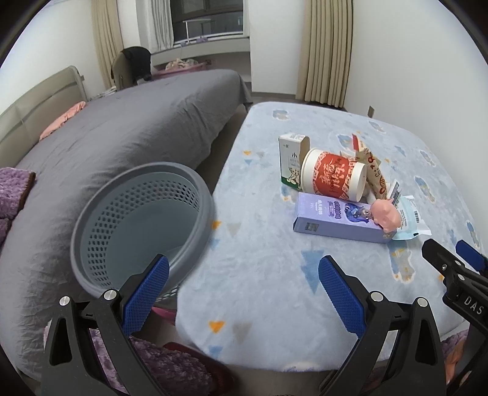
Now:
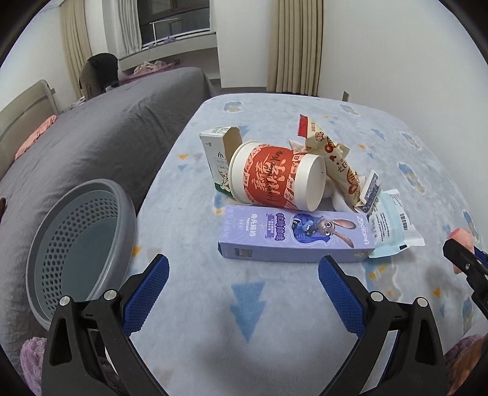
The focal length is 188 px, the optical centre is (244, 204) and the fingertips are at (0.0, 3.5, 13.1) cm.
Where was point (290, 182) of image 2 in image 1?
[347, 180]
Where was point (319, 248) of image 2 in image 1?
[362, 226]
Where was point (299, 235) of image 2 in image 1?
[349, 216]
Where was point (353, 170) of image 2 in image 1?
[384, 177]
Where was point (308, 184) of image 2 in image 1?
[359, 182]
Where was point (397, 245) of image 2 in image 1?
[411, 233]
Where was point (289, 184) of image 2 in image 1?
[347, 181]
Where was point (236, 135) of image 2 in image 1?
[307, 142]
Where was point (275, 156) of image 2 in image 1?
[337, 161]
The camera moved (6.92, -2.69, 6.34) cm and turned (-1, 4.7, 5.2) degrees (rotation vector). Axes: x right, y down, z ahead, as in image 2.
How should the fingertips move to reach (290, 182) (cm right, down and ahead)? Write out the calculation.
Match in image 1: (347, 180)
Lens distortion: too large to triangulate
Depth by eye ≈ 15.3 cm
Right of the camera ≈ 3.9 cm
Down from the camera ≈ -1.8 cm
Offset = (right, down, depth) − fingertips = (3.9, -1.8, 15.3) − (0.0, 3.5, 13.1) = (3.9, -5.3, 2.2) cm
Would the fingertips close on that exact spot? no
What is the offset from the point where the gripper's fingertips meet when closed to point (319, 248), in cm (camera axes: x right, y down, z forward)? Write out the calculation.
Match in image 1: (362, 226)
Lens distortion: large, but it mostly cancels out here
With the camera's turn undone = (362, 226) rotated by (1, -4.7, -5.2) degrees = (343, 212)
Parallax in y = 212 − 248 = -36 px
Pixels from centre = 212 − 204 = 8 px
Depth = (focal length × move down − pixels from centre × move ahead) ÷ parallax = (188 × (-2.69) − 8 × 6.34) ÷ (-36) = (-505.72 − 50.72) ÷ (-36) = -556.44 ÷ (-36) = 15.5 cm
Right of the camera ≈ 6.7 cm
Down from the camera ≈ 3.9 cm
Offset = (right, down, depth) − fingertips = (6.7, 3.9, 15.5) − (0.0, 3.5, 13.1) = (6.7, 0.4, 2.4) cm
Would the fingertips close on that exact spot? no
